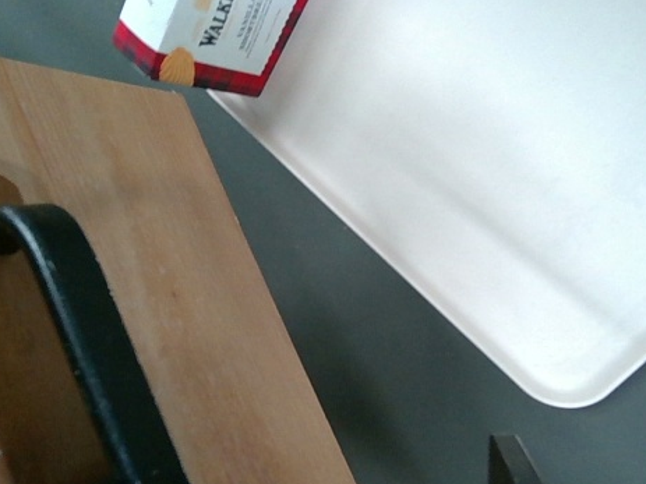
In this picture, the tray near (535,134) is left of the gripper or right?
My answer: right.
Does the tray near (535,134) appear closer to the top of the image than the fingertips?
Yes.
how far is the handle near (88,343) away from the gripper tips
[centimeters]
I estimate 7.2 centimeters.
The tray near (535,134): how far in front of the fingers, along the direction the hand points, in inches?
Close to 7.1 inches.
